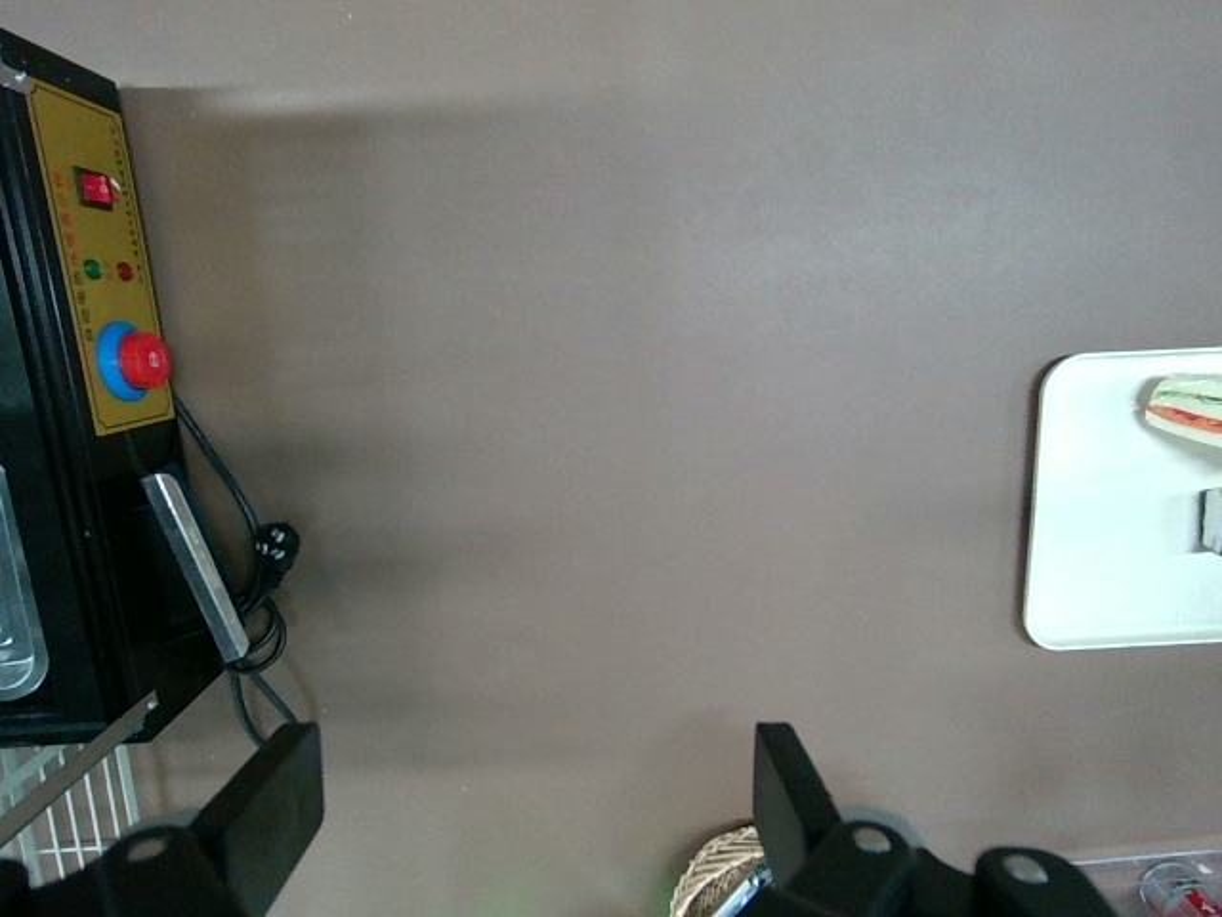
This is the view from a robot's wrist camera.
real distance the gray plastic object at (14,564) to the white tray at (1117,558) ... 82.3 cm
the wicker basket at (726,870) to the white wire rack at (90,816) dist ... 55.6 cm
